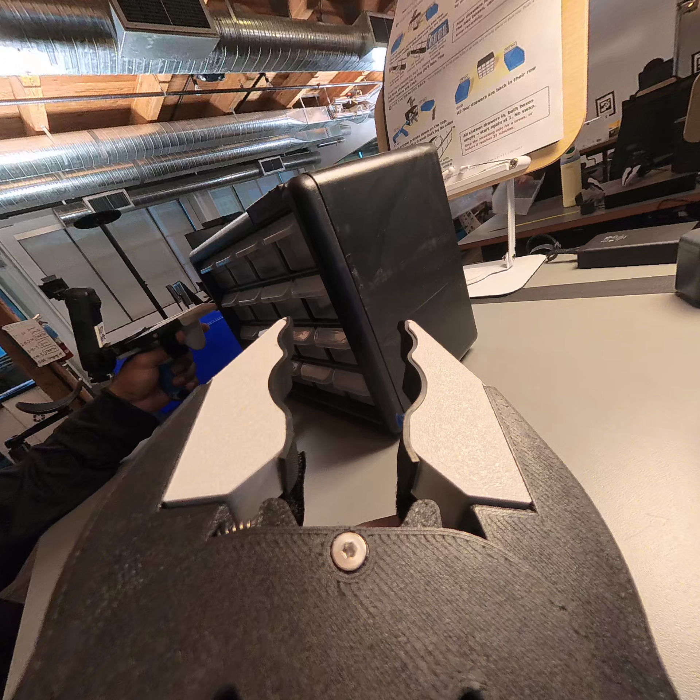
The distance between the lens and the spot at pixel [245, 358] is 0.10 m.
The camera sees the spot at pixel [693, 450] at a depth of 0.17 m.
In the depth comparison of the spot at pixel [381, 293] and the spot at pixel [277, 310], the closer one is the spot at pixel [381, 293].
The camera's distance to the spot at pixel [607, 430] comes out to 0.20 m.
